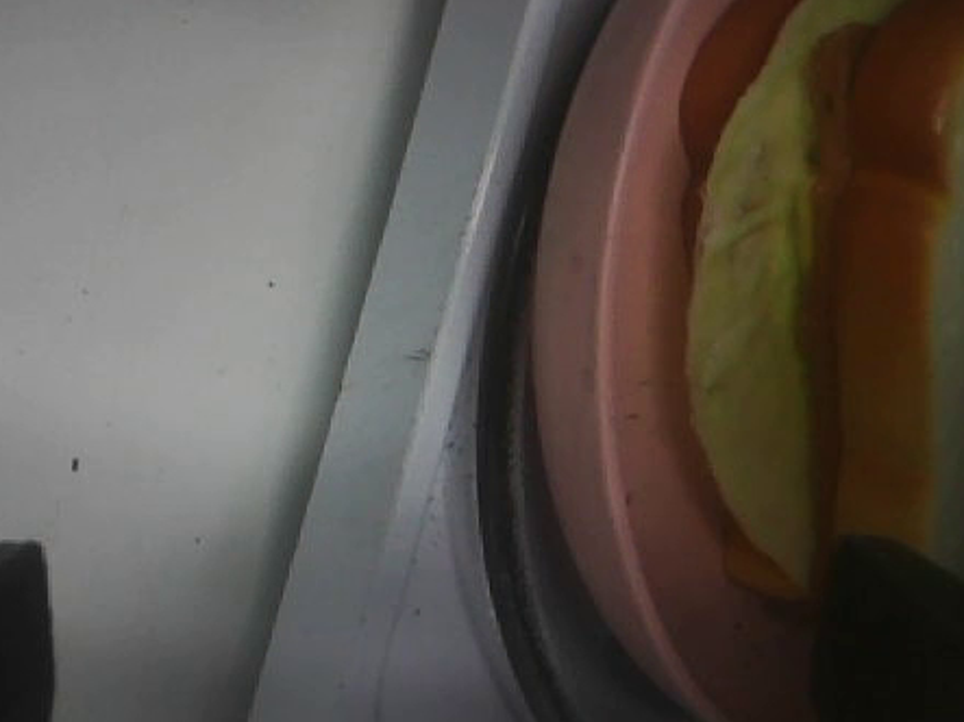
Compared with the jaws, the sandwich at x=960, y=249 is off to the right.
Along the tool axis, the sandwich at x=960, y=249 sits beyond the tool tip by 10.5 cm.
